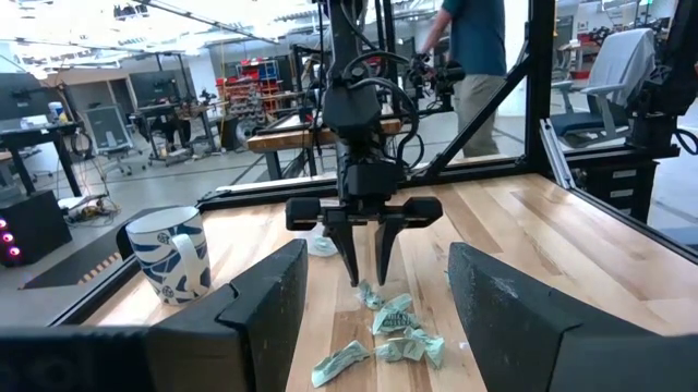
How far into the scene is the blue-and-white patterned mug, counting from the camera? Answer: roughly 16 inches
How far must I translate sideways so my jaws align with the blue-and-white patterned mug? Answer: 9 inches to the left
